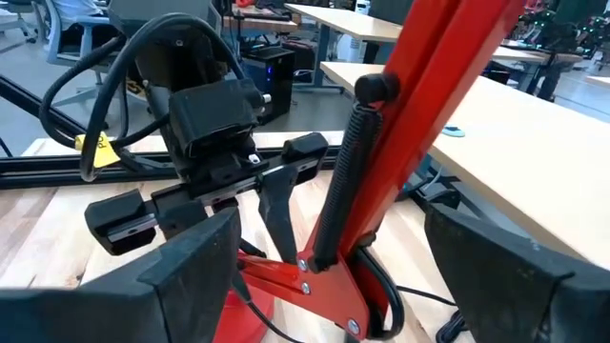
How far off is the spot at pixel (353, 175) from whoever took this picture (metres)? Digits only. 0.111
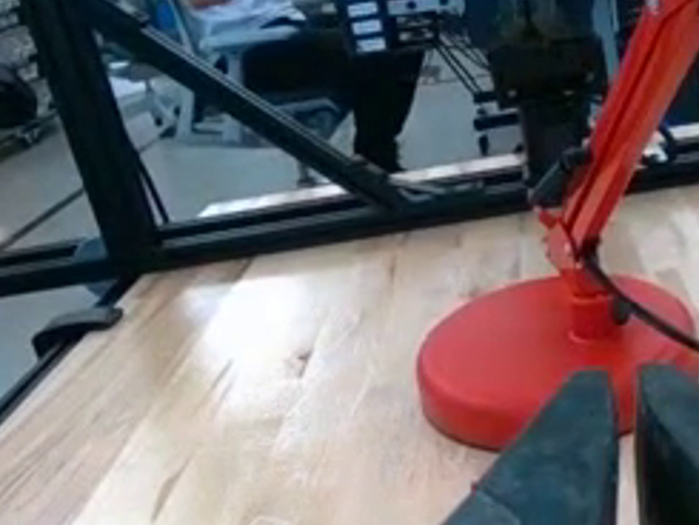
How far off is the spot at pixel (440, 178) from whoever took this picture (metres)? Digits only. 0.848
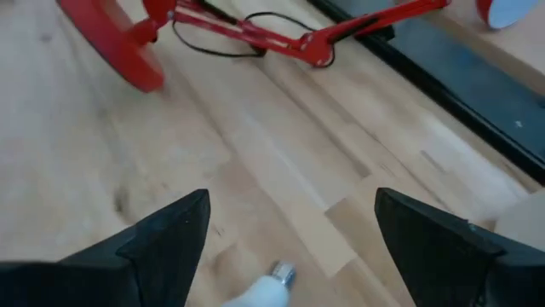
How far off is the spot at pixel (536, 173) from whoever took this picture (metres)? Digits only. 0.357
